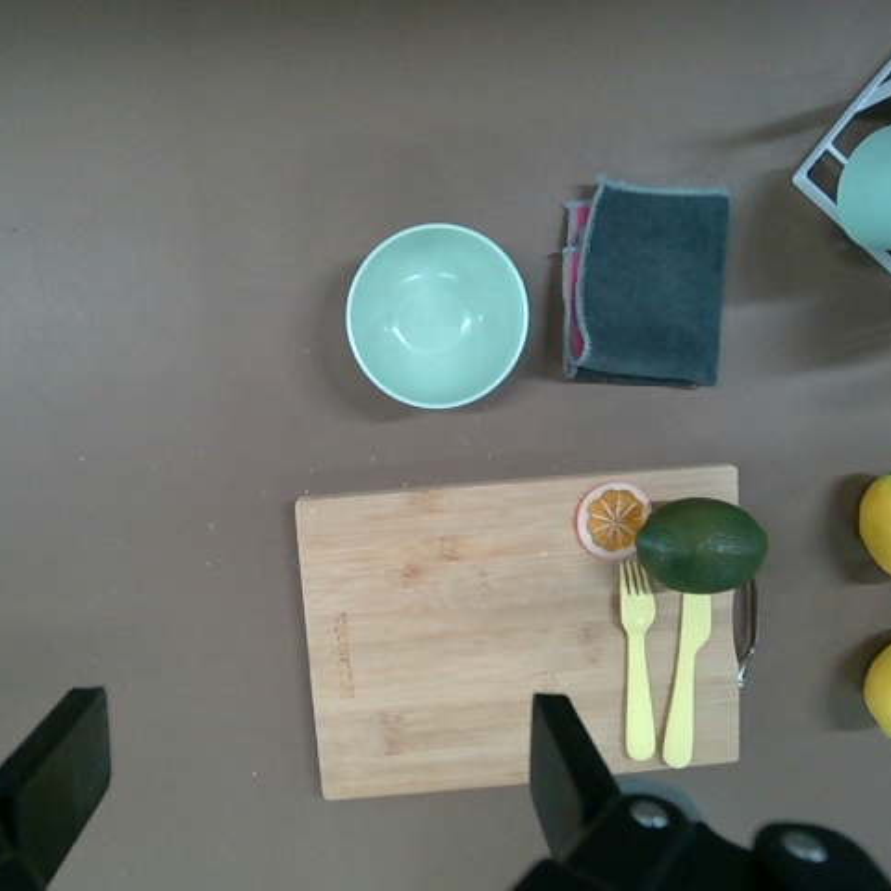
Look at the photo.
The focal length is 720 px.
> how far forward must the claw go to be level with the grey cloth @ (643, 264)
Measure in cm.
about 35.9 centimetres
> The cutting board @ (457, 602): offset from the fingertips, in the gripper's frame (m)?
0.076 metres to the right; 0.097 metres down; 0.361 metres forward
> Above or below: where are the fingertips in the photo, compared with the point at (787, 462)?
below
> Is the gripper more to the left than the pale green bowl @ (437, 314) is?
yes
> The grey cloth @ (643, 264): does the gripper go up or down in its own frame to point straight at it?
up
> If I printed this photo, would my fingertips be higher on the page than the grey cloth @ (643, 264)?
no
